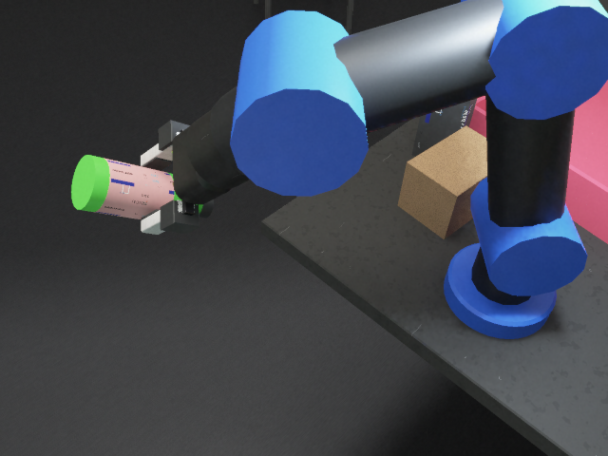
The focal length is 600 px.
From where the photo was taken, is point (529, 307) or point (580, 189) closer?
point (529, 307)

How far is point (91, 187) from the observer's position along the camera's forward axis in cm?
58.9

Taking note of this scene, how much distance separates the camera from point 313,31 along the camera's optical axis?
47.0cm

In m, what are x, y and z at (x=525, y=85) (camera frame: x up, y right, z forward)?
(0.116, 0.180, 0.490)

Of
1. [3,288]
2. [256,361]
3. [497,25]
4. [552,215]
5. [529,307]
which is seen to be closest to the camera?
[497,25]

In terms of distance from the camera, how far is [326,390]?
159.0 centimetres

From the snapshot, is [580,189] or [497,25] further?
[580,189]

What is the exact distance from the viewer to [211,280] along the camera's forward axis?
1826mm

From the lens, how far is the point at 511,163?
1.914 ft

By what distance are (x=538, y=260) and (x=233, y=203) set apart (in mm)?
1494

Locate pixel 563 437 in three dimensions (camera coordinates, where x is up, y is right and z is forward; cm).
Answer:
(-22.9, 28.4, 66.0)

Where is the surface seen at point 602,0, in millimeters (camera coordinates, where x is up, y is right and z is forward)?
(524, 688, 1393)

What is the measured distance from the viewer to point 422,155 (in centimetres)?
84.8

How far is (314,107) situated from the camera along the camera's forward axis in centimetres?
42.6

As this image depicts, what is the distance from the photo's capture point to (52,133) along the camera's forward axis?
2276 millimetres

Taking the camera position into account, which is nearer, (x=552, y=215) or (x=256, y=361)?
(x=552, y=215)

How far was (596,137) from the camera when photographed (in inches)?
40.53

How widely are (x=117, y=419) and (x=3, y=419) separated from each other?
280 mm

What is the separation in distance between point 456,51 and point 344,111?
0.364 feet

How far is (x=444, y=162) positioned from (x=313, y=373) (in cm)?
93.6

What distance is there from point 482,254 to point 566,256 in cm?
10.4

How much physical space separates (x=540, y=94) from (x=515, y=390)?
36.2 cm

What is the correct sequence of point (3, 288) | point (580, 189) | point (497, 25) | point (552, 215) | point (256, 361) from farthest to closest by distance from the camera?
point (3, 288)
point (256, 361)
point (580, 189)
point (552, 215)
point (497, 25)
